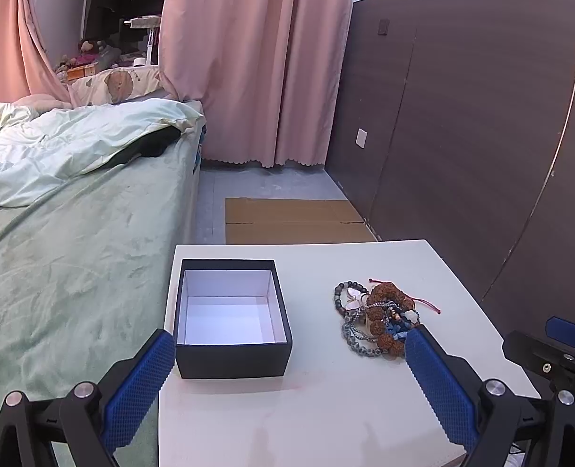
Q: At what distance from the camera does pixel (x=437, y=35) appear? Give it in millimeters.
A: Around 803mm
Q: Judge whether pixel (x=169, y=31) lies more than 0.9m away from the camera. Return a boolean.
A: True
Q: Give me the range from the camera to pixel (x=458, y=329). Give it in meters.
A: Around 0.340m
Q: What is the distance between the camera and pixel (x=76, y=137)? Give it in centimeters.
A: Around 72.2cm
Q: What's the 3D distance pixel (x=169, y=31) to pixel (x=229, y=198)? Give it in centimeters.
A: Around 97.4cm
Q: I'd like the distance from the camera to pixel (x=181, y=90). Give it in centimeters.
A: Around 135.8cm
